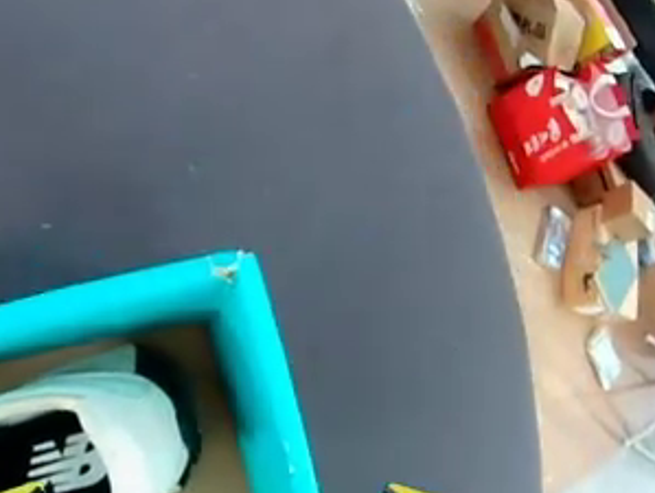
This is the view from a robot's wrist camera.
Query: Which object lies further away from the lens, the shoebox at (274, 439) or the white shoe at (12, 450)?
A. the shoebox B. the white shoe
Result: B.
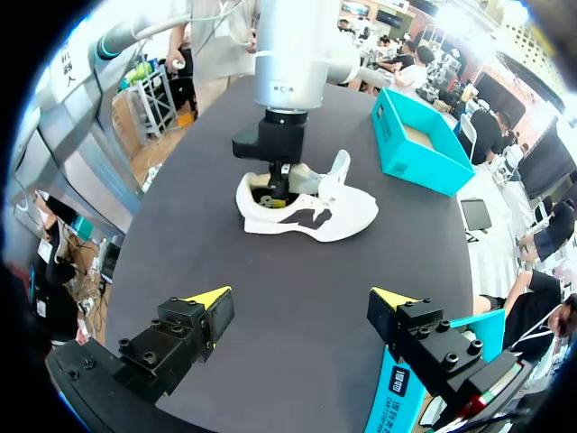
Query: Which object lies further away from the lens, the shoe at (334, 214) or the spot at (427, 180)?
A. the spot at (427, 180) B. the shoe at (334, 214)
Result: A.
